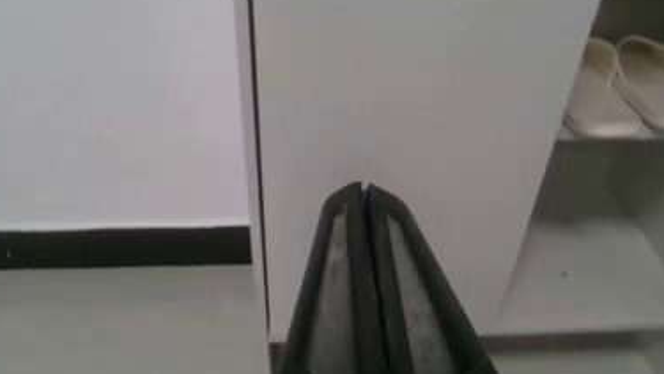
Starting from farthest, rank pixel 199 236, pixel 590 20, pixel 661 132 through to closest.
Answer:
1. pixel 199 236
2. pixel 661 132
3. pixel 590 20

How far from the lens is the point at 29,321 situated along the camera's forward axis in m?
0.87

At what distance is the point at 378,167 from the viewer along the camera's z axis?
1.786 ft

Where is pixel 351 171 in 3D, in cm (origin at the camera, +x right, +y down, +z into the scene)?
(1.7, -1.4, 54.2)

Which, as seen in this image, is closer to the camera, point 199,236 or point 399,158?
point 399,158

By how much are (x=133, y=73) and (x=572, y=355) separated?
2.406 ft

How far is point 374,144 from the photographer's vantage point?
20.89 inches

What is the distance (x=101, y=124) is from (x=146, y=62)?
4.71 inches

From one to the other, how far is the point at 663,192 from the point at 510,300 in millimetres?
276

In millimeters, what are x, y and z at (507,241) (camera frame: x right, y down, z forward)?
(186, 60, 621)

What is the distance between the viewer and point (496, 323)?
0.72 meters

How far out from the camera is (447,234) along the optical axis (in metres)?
0.60

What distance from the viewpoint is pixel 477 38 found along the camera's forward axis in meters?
0.48

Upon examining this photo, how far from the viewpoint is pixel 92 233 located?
0.92m

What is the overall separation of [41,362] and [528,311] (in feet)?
2.25

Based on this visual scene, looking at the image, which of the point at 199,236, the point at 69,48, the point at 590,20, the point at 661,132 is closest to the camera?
the point at 590,20

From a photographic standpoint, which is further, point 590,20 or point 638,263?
point 638,263

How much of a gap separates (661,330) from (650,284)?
0.07 m

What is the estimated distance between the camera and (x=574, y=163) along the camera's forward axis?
947mm

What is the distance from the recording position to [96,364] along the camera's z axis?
81.5cm

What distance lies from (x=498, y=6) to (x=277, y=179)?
9.30 inches

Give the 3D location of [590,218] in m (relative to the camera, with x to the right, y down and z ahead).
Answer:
(0.387, 0.049, 0.880)

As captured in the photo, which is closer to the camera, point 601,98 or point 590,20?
point 590,20
